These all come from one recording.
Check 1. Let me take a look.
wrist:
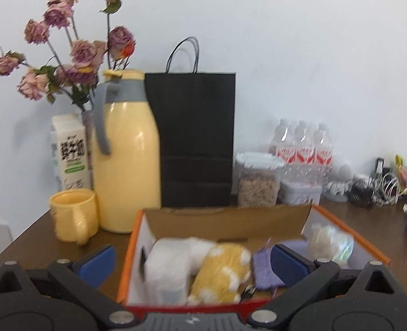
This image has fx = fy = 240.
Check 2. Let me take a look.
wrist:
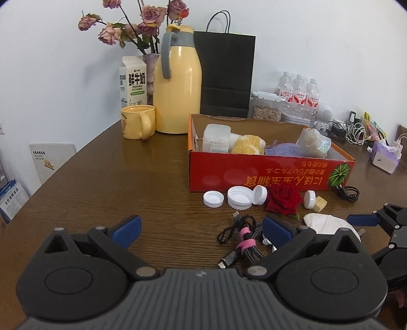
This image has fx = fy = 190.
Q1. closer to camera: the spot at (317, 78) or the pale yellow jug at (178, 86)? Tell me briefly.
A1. The pale yellow jug at (178, 86) sits closer.

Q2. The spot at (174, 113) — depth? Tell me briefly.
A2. Maybe 49 cm.

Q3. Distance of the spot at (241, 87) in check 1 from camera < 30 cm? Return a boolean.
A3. False

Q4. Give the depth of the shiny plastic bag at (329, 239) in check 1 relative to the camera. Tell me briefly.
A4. Roughly 26 cm from the viewpoint.

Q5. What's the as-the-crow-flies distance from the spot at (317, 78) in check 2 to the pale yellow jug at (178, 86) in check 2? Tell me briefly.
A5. Close to 61 cm.

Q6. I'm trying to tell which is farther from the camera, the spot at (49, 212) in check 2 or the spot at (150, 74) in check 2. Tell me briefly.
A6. It would be the spot at (150, 74) in check 2.

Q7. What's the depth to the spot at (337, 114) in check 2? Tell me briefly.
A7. Roughly 70 cm.

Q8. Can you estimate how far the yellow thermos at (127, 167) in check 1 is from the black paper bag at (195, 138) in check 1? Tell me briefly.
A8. I get 20 cm.

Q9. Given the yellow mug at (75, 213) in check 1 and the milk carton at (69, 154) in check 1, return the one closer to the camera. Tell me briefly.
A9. The yellow mug is the nearer one.

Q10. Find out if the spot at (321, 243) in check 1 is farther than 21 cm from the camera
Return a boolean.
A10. True

